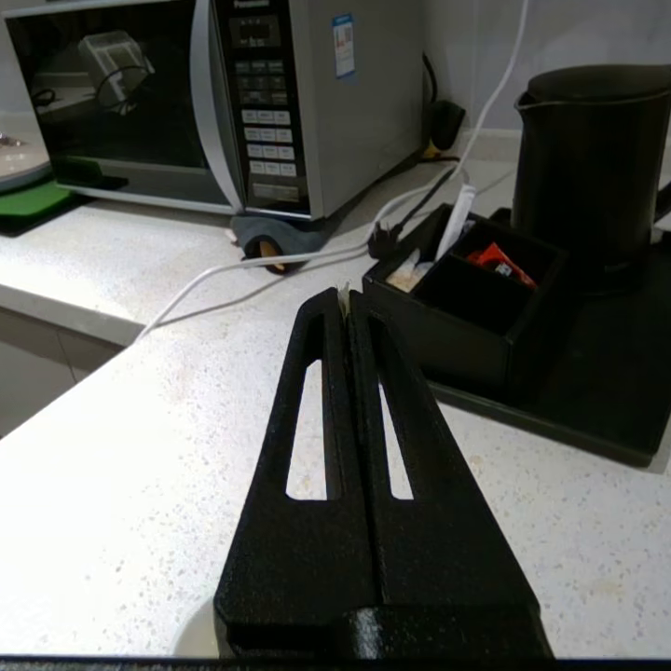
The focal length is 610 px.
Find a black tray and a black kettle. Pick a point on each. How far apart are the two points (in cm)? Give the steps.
Black tray: at (598, 406), depth ≈ 44.6 cm
Black kettle: at (594, 108), depth ≈ 49.0 cm
Offset in the image plane ≈ 23.9 cm
Depth offset = 49.0 - 44.6 = 4.4 cm
Total distance = sqrt(offset in the image plane^2 + depth offset^2) = sqrt(23.9^2 + 4.4^2) = 24.3 cm
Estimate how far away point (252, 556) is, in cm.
7.2
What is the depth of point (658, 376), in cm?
46.4
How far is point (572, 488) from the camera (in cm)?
39.6
